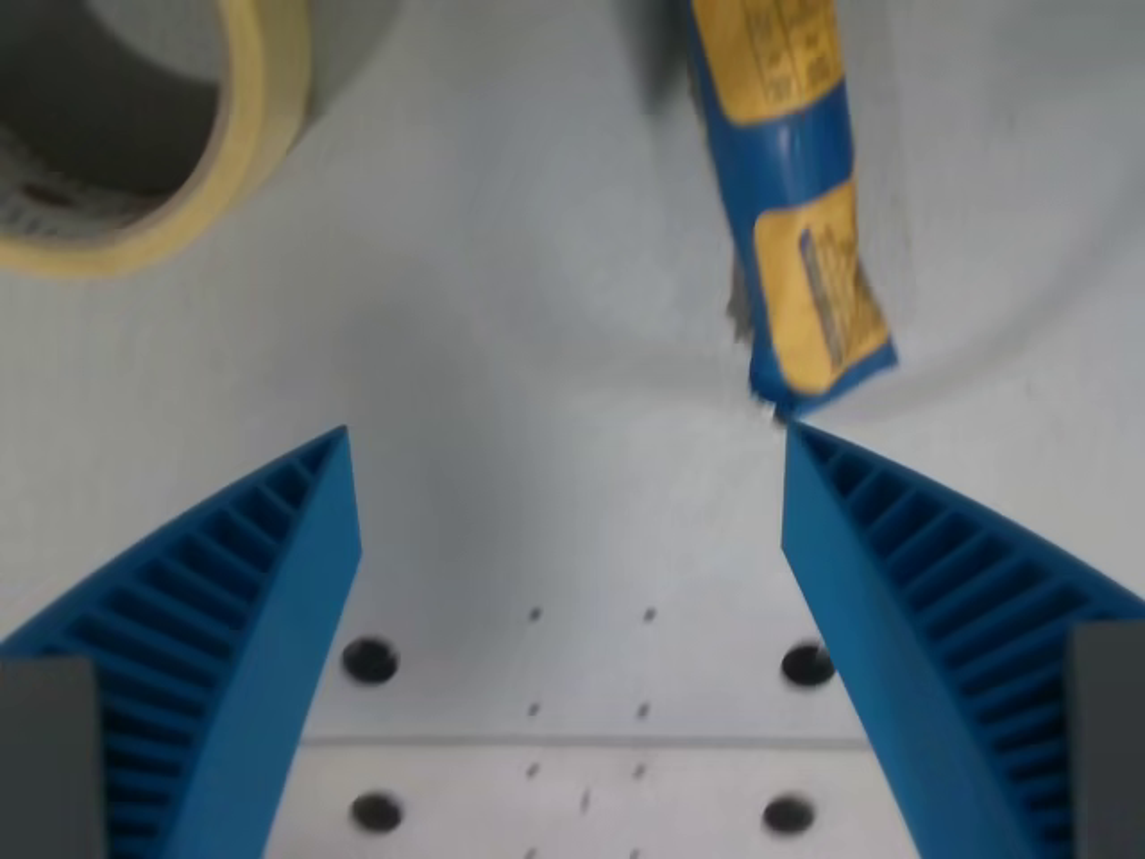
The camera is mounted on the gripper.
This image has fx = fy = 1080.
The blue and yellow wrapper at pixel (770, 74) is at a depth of 24.4 cm.
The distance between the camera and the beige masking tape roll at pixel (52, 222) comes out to 25.2 cm.
